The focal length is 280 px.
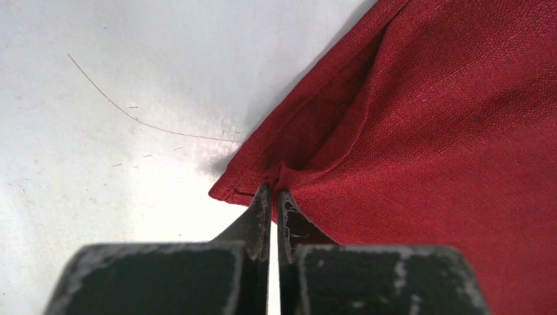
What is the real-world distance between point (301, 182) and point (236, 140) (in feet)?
0.132

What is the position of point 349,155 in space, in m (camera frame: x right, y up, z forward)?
(0.035, 0.002, 0.141)

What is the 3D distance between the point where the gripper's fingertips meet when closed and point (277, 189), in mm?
2

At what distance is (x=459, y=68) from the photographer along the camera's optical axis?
117mm

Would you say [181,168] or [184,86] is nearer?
[184,86]

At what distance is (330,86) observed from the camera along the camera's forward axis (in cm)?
12.6

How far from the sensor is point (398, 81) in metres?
0.123

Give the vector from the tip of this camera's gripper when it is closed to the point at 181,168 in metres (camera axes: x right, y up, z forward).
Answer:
(-0.052, 0.012, 0.003)

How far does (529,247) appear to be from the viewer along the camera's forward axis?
0.685 feet

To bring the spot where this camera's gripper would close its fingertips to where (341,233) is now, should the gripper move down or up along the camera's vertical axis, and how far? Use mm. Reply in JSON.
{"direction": "down", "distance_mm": 32}

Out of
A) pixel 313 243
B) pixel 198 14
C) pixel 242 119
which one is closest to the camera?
pixel 313 243

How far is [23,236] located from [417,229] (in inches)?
10.25

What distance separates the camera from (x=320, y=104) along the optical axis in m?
0.131

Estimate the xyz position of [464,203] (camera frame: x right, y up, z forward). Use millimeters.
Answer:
(117, -28, 177)

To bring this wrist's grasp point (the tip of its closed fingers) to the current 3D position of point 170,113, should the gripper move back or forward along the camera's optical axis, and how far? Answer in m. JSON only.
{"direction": "back", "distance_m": 0.019}

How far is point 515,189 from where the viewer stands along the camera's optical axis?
0.554 ft

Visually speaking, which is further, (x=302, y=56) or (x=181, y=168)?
(x=181, y=168)

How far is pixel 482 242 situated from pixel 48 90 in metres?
0.277

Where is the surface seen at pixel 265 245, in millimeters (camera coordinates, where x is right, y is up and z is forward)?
(-4, -23, 73)

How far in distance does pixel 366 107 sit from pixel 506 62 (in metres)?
0.059

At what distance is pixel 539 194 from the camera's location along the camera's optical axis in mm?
171

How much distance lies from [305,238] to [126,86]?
10.0 cm

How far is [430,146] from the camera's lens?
0.459 feet

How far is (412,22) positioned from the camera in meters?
0.109

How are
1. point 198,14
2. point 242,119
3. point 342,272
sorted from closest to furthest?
point 342,272
point 198,14
point 242,119

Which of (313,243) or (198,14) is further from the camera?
(198,14)
